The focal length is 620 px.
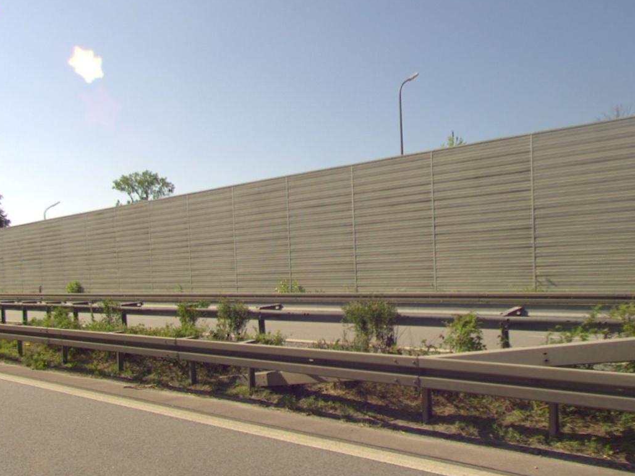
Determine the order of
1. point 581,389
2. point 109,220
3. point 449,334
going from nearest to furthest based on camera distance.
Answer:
point 581,389 → point 449,334 → point 109,220

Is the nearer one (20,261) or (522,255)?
(522,255)

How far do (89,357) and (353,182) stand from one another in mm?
17583

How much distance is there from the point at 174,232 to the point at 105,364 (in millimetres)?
25832

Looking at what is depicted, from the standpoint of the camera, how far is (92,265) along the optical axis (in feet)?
141

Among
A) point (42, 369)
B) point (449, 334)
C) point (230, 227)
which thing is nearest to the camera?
point (449, 334)

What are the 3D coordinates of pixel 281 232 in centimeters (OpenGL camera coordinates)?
(-177, 25, -3038)

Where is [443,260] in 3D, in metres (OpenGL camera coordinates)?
(4.98, -0.88, -24.50)

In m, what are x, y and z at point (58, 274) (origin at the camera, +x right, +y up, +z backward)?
(-19.74, -2.75, -46.45)

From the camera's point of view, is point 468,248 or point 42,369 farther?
point 468,248

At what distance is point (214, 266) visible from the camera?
33873mm

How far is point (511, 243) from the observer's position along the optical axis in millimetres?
22681

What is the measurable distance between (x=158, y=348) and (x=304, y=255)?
2042 cm

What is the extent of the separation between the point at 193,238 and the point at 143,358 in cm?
2530

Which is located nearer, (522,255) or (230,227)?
(522,255)

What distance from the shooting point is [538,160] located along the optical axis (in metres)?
22.1

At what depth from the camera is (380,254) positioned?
26415 mm

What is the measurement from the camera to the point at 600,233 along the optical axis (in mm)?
20758

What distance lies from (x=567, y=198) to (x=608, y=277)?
2.94m

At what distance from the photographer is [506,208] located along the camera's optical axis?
2284 cm

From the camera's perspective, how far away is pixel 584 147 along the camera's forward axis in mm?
21171

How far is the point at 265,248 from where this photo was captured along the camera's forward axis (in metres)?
31.1

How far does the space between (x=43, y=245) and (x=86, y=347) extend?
41.8 meters
